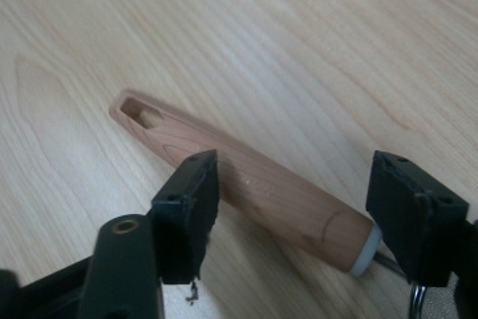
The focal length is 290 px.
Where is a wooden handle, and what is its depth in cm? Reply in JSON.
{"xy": [294, 209], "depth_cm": 11.2}
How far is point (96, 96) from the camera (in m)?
0.140
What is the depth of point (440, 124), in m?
0.143
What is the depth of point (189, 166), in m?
0.083
